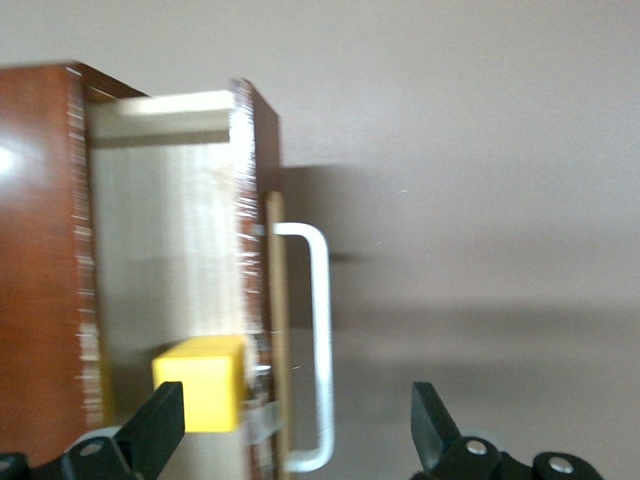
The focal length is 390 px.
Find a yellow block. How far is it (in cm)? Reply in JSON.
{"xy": [207, 364], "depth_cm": 23.8}
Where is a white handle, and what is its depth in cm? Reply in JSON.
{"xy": [318, 455], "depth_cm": 25.7}
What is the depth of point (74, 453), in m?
0.103
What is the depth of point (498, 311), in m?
0.374
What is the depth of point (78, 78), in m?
0.204
